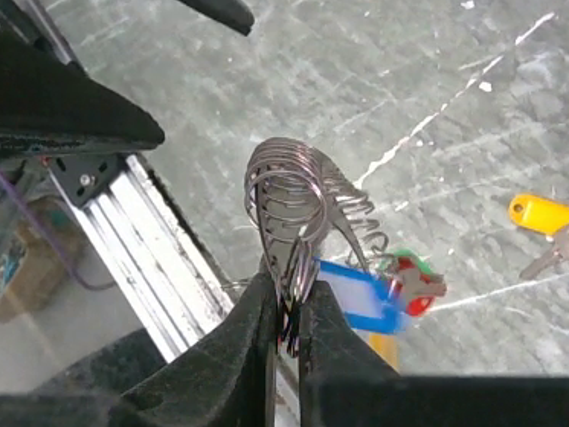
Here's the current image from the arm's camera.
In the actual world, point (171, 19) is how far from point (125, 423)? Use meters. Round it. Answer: 0.53 meters
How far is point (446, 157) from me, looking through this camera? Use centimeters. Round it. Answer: 43 centimeters
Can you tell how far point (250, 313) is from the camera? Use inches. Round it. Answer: 5 inches
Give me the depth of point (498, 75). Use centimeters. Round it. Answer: 41 centimeters
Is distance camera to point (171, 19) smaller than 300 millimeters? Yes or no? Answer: No
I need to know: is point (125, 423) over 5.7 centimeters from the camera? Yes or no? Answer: No
